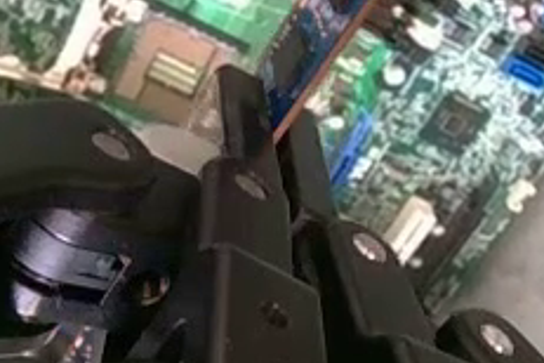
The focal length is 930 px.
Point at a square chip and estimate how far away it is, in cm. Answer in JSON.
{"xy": [455, 123], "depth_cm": 37.6}
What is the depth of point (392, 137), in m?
0.380
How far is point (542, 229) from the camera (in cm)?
38.1
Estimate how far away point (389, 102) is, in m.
0.372
